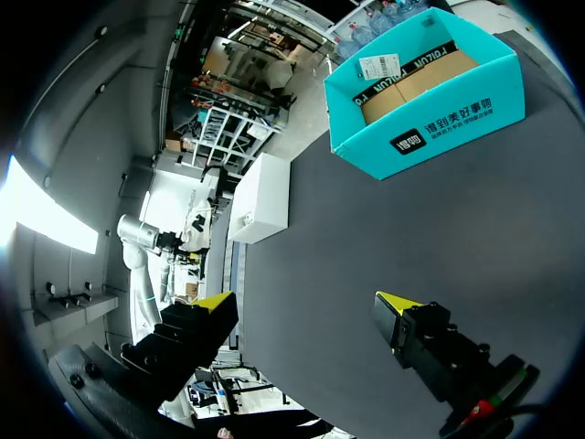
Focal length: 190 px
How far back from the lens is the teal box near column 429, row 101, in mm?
Roughly 193mm from the viewpoint.

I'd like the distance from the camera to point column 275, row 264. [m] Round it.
Around 0.76m.

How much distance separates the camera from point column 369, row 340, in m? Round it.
It's about 0.35m away.

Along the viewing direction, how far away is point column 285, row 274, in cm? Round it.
It's about 69cm away.

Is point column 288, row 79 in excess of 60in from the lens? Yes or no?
yes

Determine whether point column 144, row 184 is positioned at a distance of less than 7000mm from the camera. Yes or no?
yes

